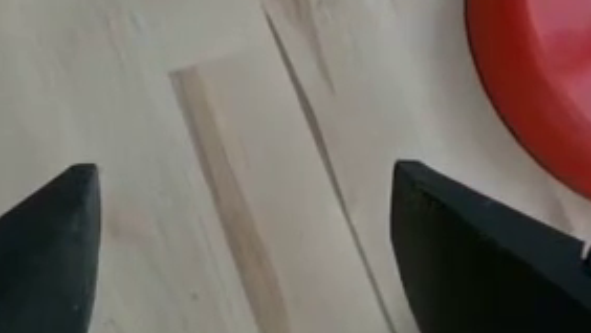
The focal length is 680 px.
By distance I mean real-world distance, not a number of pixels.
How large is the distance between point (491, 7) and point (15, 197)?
192mm

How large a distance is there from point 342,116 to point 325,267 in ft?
0.18

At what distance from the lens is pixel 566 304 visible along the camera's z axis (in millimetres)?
77

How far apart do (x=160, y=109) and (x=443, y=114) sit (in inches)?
4.36

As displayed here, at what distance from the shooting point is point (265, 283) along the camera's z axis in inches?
9.35

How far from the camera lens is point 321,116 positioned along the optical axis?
0.844 ft

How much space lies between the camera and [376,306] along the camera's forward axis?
9.84 inches

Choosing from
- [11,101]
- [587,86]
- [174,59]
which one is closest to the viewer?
[11,101]

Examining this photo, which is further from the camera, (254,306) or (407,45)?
(407,45)

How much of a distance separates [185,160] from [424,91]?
0.327 feet

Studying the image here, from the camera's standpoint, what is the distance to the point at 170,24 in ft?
0.80

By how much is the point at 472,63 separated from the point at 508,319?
0.688ft

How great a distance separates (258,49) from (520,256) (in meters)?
0.18

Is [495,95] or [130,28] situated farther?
[495,95]

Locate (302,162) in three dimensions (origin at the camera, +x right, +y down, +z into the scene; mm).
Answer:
(2, -2, 251)

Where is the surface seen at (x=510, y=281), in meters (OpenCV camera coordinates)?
(0.025, 0.013, 0.088)

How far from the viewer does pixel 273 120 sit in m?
0.25

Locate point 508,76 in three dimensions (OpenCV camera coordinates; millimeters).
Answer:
(80, -35, 273)

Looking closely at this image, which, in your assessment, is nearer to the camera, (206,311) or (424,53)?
(206,311)

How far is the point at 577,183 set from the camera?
282 millimetres

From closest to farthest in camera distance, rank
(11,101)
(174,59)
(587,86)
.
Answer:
(11,101)
(174,59)
(587,86)

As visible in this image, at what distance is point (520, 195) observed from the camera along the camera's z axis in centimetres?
27.9

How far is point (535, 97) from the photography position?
10.57 inches
